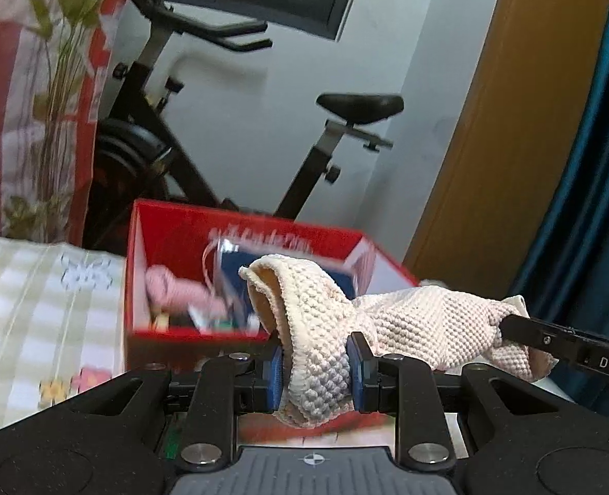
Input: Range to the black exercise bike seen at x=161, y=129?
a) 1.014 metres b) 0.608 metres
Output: a) 1.014 metres
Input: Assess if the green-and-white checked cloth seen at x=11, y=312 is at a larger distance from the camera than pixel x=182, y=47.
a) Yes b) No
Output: b) No
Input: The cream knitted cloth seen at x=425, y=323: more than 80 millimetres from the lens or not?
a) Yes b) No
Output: a) Yes
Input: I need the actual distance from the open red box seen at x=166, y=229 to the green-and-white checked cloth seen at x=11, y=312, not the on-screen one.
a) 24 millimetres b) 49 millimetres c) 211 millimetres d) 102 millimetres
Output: c) 211 millimetres
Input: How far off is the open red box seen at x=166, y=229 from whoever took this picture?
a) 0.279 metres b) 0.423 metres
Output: b) 0.423 metres
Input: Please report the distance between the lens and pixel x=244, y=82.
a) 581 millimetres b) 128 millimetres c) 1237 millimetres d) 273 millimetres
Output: c) 1237 millimetres
